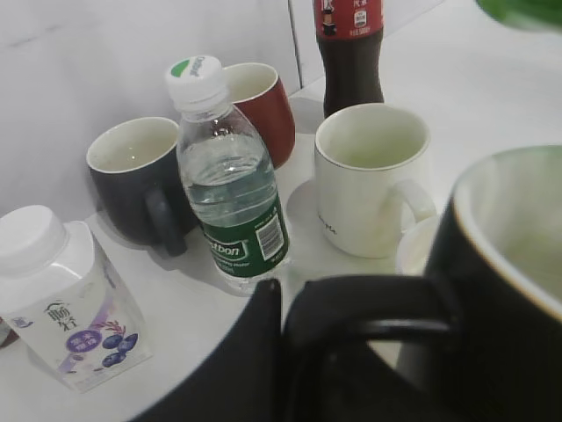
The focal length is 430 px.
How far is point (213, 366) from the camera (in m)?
0.077
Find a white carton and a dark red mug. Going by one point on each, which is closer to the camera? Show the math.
White carton: pixel (61, 299), depth ~ 24.2 cm
Dark red mug: pixel (262, 101), depth ~ 40.4 cm
Compare the depths: 24.2 < 40.4
Closer: white carton
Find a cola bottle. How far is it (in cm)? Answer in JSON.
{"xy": [349, 49], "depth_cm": 38.8}
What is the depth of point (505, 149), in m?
0.407
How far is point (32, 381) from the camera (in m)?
0.304
